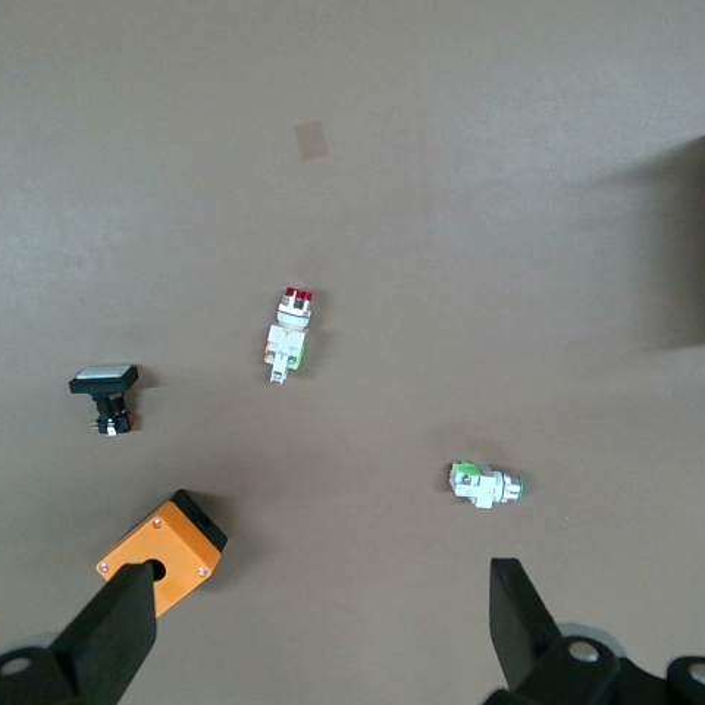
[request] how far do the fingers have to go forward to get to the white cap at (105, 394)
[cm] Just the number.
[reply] 33.6
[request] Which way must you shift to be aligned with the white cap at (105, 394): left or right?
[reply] left
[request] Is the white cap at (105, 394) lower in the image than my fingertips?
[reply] no
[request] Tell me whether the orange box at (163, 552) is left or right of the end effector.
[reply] left
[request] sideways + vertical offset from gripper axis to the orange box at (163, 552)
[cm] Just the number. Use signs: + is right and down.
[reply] -16.0, 13.2
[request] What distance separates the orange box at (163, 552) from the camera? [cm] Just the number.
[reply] 48.7
